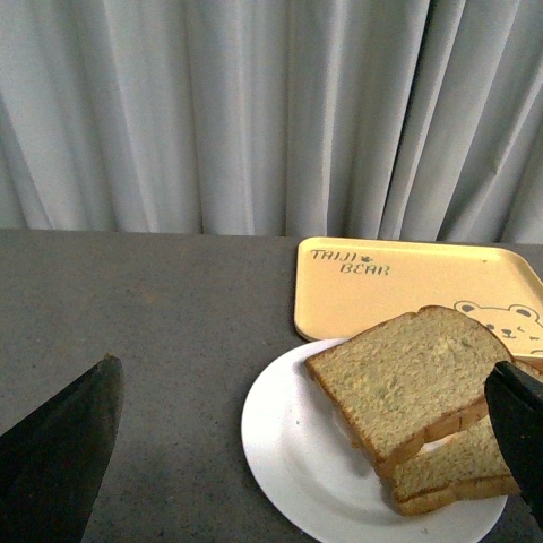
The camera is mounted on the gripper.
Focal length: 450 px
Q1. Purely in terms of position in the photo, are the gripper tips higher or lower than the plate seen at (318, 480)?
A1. higher

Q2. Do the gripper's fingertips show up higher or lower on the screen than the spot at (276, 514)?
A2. higher

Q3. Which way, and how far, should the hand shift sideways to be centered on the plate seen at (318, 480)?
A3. right: 3.5 centimetres

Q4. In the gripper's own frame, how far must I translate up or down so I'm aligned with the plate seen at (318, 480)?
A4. down: 23.4 centimetres

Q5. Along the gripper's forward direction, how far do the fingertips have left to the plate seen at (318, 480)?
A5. 14.1 centimetres

